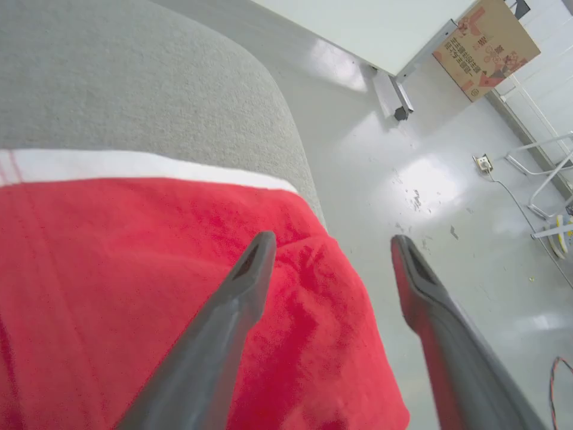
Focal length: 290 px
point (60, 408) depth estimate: 5 inches
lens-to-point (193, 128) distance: 9 inches
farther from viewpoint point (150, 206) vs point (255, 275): Point (150, 206)
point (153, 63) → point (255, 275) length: 9 inches
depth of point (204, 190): 8 inches
